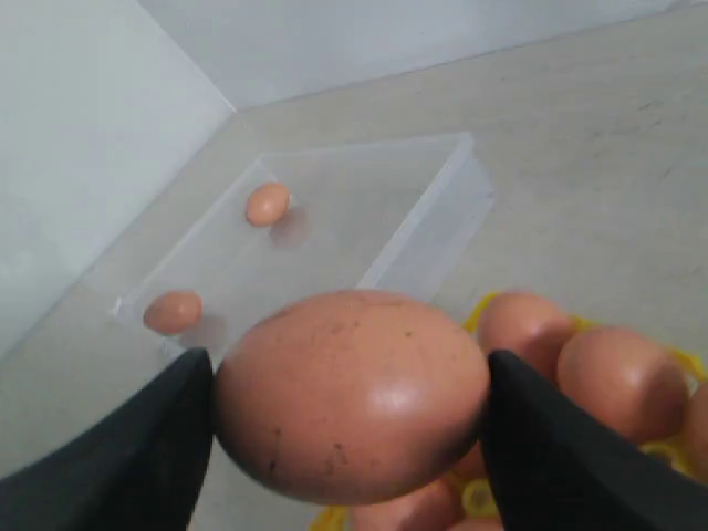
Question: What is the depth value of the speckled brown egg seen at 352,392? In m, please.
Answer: 0.093 meters.

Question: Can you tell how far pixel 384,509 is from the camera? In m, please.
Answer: 0.218 meters.

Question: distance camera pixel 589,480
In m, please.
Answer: 0.072 meters.

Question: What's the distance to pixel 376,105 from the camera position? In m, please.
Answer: 0.669 meters.

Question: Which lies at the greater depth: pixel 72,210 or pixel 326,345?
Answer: Pixel 72,210.

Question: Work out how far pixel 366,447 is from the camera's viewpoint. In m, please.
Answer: 0.091 meters.

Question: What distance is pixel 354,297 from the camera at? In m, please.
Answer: 0.109 meters.

